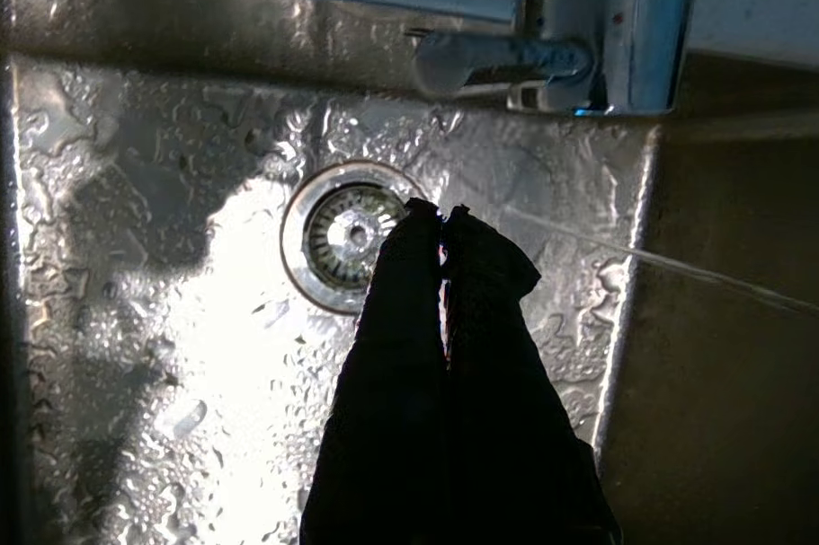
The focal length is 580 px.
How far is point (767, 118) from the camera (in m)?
0.369
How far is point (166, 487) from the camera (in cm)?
45.3
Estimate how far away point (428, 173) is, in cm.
45.1
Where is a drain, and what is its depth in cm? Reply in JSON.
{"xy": [347, 211], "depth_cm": 44.0}
